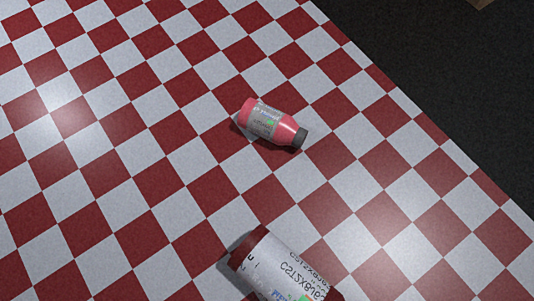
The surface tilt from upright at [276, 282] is 75 deg.
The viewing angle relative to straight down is 22 deg.
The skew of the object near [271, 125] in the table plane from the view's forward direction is 62 deg.
